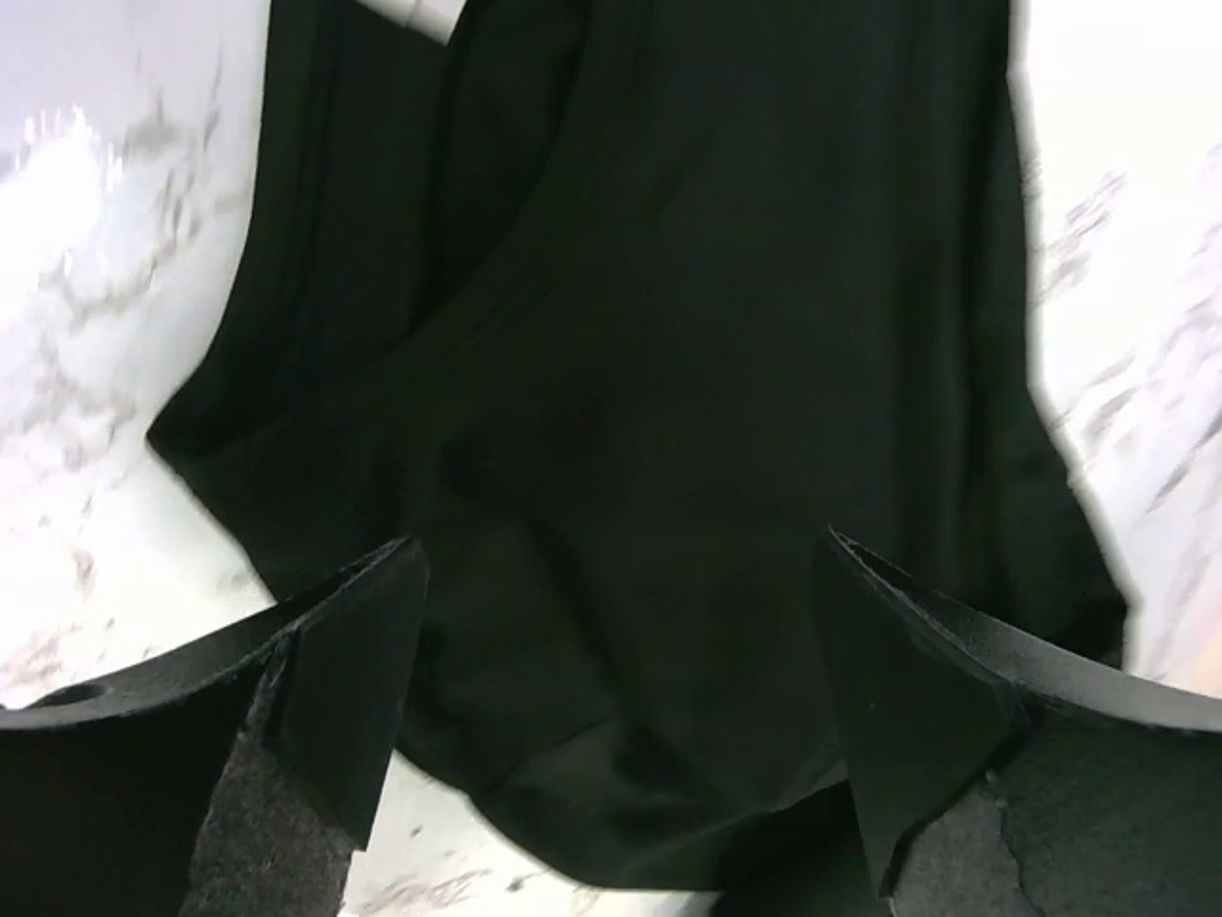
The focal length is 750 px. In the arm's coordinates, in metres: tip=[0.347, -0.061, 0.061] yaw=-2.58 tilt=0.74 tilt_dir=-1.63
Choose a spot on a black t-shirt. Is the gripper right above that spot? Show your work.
Black t-shirt: pixel (724, 346)
Where the gripper would land: (523, 482)
Error right in the picture ≈ 0.060 m
Error up in the picture ≈ 0.031 m
Picture right, in the arm's axes = (cos(yaw), sin(yaw)) = (cos(-2.58), sin(-2.58)) = (-0.846, -0.533)
Picture up, in the arm's axes = (-sin(yaw), cos(yaw)) = (0.533, -0.846)
Move = error right × picture right + error up × picture up = 0.060 × (-0.846, -0.533) + 0.031 × (0.533, -0.846) = (-0.034, -0.058) m
New position = tip + move = (0.347, -0.061) + (-0.034, -0.058) = (0.313, -0.119) m
Distance to move = √((-0.034)² + (-0.058)²) = 0.067 m
Lined up (within 0.02 m)? 0.067 ≥ 0.02, so no
